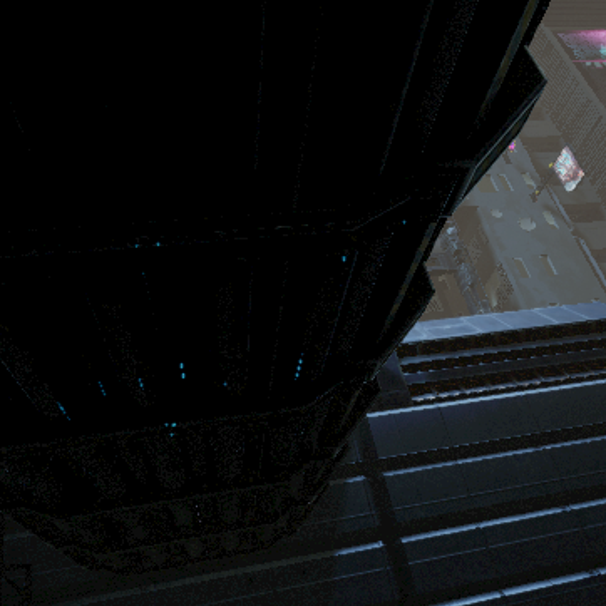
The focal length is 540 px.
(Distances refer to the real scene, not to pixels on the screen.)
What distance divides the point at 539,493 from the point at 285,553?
12.6 feet

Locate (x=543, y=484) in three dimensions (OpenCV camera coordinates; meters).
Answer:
(3.58, 2.74, 7.69)

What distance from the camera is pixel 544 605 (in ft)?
21.8

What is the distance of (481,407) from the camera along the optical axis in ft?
27.4

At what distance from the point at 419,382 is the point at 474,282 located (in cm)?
1614

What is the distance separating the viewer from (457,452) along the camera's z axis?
7.93 meters

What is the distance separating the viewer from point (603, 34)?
45.7m

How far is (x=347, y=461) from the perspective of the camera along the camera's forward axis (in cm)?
757

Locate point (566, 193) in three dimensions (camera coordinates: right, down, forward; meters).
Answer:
(16.01, -6.34, 34.05)

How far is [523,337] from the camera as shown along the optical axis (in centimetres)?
991

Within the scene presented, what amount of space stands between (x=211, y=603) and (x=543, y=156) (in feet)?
119

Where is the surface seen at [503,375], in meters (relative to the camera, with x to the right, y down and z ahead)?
(3.60, 1.37, 9.58)

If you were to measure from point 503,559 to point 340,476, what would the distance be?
2496mm

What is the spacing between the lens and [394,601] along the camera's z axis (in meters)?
6.50

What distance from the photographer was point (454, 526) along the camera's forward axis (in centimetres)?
737

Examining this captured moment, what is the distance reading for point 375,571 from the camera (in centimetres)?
668

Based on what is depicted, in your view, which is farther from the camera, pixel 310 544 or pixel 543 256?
pixel 543 256

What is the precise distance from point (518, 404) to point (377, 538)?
10.5 feet

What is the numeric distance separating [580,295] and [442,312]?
679 cm
